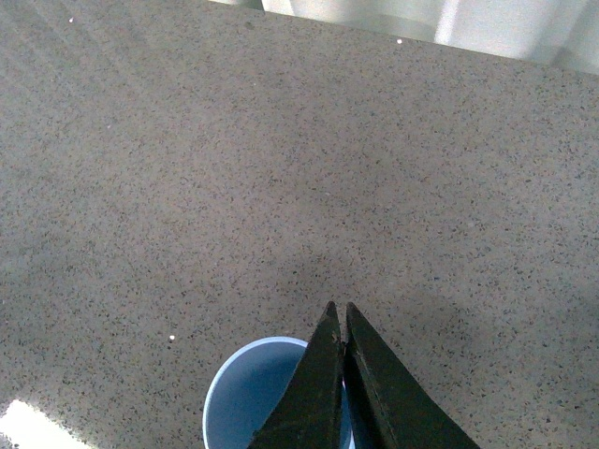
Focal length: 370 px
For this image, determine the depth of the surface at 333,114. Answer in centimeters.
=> roughly 36.5 centimeters
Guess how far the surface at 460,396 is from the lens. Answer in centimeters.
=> roughly 26.3 centimeters
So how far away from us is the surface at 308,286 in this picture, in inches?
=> roughly 12.2 inches
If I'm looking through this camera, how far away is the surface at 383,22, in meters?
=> roughly 0.412 meters
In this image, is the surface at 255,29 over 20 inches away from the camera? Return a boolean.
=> false
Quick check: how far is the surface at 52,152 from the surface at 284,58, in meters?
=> roughly 0.278 meters
